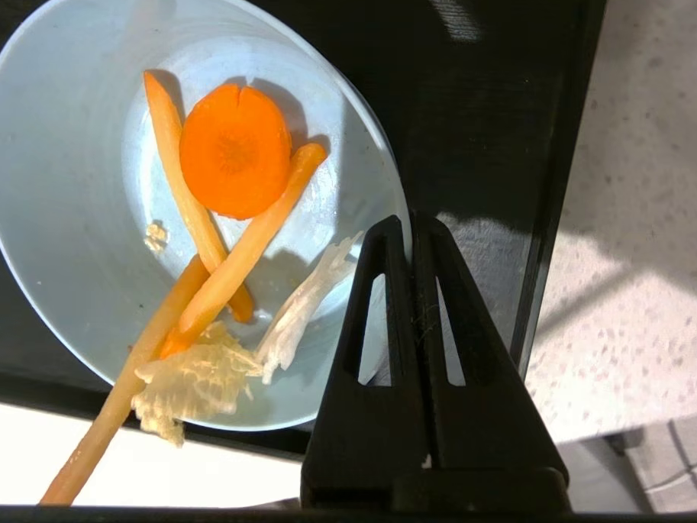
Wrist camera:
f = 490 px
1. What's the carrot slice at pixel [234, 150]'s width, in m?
0.035
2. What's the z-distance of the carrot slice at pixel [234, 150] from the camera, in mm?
147
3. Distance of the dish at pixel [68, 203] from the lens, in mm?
159
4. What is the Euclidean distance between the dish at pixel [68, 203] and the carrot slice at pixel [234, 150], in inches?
2.4
